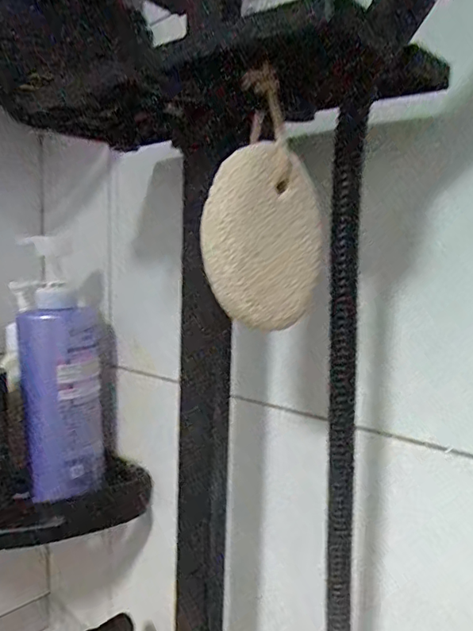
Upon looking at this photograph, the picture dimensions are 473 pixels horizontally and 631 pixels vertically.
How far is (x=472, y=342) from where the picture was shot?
0.932 ft

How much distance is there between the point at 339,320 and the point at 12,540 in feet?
1.07

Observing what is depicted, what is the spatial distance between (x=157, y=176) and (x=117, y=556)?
37.4 cm

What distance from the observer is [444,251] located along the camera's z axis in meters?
0.28

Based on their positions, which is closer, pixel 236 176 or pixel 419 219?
pixel 236 176

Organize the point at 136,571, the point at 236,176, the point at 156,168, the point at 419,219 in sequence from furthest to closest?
the point at 136,571 → the point at 156,168 → the point at 419,219 → the point at 236,176

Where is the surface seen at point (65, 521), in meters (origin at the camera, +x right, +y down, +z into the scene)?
(-0.139, 0.167, 0.413)

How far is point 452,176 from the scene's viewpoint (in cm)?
26.7

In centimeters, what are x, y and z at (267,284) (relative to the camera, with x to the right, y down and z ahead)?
(1.4, -1.4, 23.1)

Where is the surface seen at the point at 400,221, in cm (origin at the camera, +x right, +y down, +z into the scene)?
(9.0, -5.2, 28.0)

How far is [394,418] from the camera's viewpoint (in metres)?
0.30

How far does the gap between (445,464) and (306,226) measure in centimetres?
15.5

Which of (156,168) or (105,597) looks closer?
(156,168)

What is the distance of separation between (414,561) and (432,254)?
0.18 meters

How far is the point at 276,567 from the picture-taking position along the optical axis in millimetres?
384

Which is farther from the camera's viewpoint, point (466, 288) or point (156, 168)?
point (156, 168)

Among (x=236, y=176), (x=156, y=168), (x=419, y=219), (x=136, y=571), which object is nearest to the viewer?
(x=236, y=176)

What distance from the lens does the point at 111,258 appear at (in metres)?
0.50

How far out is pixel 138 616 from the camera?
49.1 centimetres

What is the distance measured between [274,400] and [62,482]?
213 mm

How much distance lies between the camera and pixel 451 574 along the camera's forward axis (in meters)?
0.29

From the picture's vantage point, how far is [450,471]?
0.28 m

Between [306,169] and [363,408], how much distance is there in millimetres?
149
